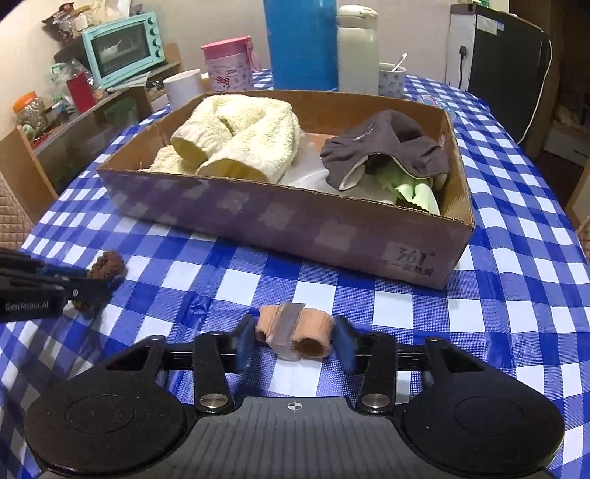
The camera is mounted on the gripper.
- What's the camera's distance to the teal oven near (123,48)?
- Maybe 76.1 centimetres.
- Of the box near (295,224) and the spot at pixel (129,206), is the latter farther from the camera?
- yes
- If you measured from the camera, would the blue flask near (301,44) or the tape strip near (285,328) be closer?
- That would be the tape strip.
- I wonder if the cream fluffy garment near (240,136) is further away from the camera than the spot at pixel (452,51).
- no
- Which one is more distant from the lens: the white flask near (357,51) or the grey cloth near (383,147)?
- The white flask, by depth.
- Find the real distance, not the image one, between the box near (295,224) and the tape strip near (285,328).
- approx 7.6 centimetres
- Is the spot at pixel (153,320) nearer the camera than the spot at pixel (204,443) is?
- no
